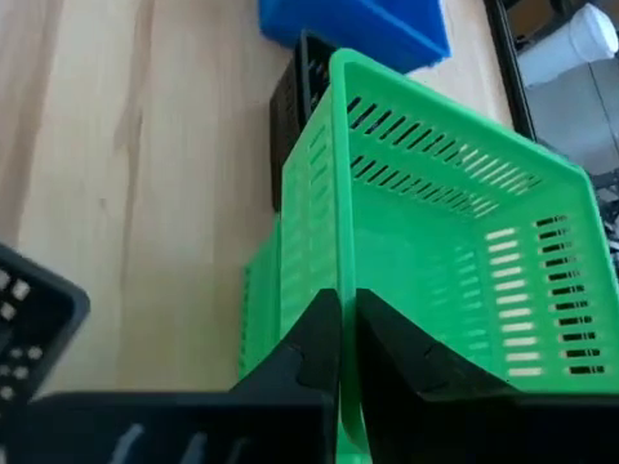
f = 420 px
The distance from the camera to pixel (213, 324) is 8.6 inches.
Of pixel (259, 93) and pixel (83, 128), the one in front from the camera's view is pixel (83, 128).
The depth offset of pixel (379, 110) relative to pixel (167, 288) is -2.4 inches.
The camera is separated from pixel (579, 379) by 7.1 inches.
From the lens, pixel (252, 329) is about 8.4 inches away.
